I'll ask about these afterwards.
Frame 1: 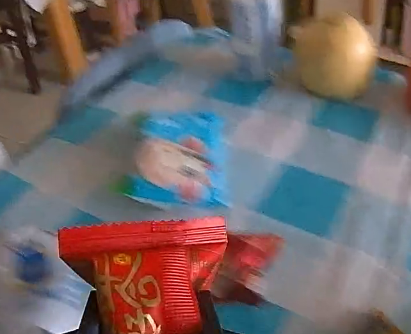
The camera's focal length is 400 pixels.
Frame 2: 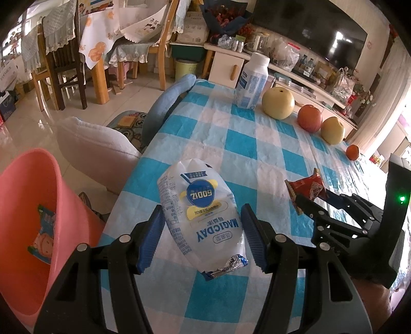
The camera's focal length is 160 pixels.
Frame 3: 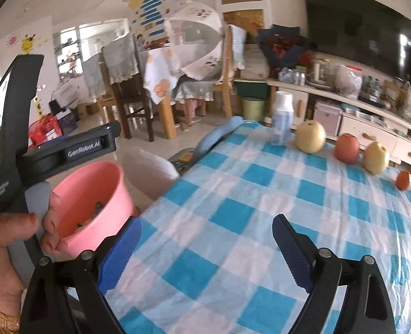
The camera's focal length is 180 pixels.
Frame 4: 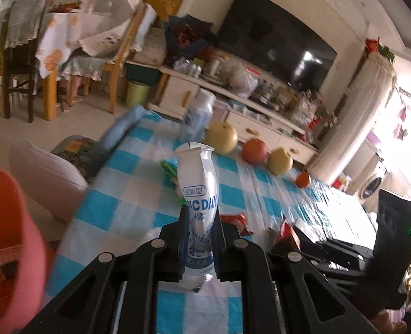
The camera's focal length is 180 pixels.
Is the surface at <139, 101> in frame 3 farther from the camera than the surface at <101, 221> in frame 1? yep
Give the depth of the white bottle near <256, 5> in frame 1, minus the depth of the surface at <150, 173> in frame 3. -5.2 cm
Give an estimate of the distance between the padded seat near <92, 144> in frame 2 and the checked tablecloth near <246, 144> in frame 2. approximately 25.3 cm
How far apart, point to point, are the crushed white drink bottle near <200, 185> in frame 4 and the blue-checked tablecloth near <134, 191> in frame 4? approximately 19.9 cm
